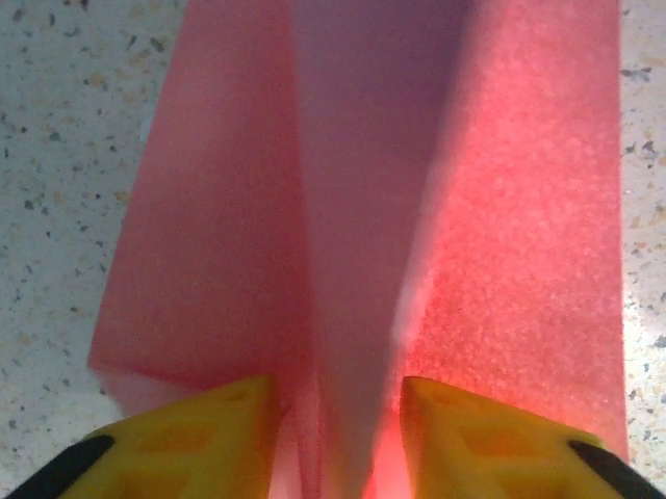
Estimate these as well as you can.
- Depth to the spot at (x=645, y=360), please.
Options: 211 millimeters | 51 millimeters | 103 millimeters
- 103 millimeters
- What's the length of the vector from the spot at (x=280, y=171) to the spot at (x=639, y=232)?
Options: 87 millimeters | 187 millimeters
- 87 millimeters
- what's the real distance the spot at (x=462, y=226) to the spot at (x=141, y=126)
Options: 81 millimeters | 147 millimeters | 266 millimeters
- 81 millimeters
- Find the depth of the spot at (x=141, y=126).
Options: 98 millimeters | 12 millimeters | 25 millimeters | 49 millimeters
- 98 millimeters
